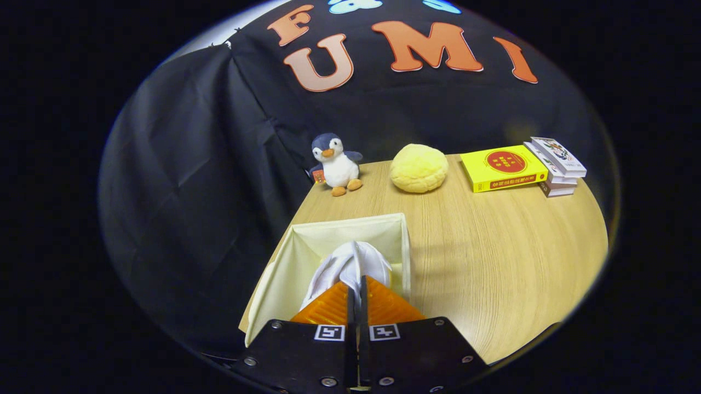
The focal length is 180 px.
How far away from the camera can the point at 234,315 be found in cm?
55.1

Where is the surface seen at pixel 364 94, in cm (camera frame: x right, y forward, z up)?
(2.9, 58.6, 49.8)

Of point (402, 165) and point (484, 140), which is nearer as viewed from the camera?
point (402, 165)

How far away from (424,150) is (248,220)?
0.837 m

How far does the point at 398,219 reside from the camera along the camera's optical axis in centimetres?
24.2

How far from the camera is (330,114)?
0.702 m

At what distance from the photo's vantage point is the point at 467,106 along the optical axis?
1.557 ft

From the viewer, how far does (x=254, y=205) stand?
82.2 cm

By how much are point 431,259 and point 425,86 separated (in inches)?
25.40

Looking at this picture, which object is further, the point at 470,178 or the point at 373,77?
the point at 373,77

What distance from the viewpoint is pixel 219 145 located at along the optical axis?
61.3 cm

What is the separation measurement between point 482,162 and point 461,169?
7.9 cm

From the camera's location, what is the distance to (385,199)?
51.6cm

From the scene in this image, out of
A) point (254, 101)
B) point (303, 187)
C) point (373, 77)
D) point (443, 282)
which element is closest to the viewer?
point (443, 282)

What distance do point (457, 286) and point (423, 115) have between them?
651 mm

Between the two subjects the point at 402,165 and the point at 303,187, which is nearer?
the point at 402,165

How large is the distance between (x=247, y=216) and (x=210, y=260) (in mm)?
322

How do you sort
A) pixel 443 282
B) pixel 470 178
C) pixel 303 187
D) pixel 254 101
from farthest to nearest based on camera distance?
pixel 303 187
pixel 254 101
pixel 470 178
pixel 443 282

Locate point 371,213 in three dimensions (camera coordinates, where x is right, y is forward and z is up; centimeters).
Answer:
(4.0, 49.1, -3.0)

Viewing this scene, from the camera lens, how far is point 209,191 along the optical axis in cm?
58.7

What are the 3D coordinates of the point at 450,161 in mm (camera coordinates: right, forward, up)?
(324, 546, 168)

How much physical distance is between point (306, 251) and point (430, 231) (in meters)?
0.274

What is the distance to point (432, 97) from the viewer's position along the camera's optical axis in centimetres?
50.6
